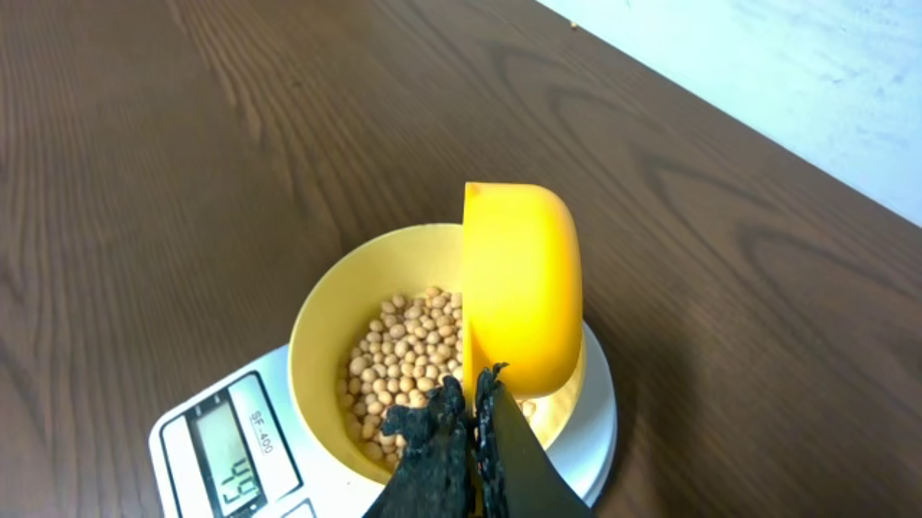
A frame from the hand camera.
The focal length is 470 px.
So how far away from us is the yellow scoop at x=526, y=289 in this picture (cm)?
11.0 centimetres
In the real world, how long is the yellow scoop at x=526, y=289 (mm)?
56 millimetres
